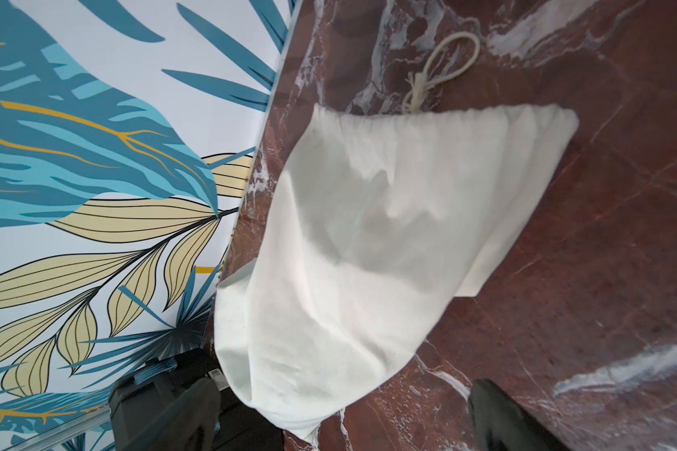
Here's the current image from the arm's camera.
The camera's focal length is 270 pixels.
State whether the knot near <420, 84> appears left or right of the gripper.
Right, judging by the image.
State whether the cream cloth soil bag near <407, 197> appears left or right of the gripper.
Right, judging by the image.
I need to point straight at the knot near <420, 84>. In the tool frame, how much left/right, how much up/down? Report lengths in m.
It's 0.047 m to the right and 0.092 m up.
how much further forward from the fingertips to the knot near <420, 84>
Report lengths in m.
0.128 m along the approach axis.
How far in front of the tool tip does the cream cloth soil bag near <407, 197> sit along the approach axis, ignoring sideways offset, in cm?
About 5.4 cm along the axis.
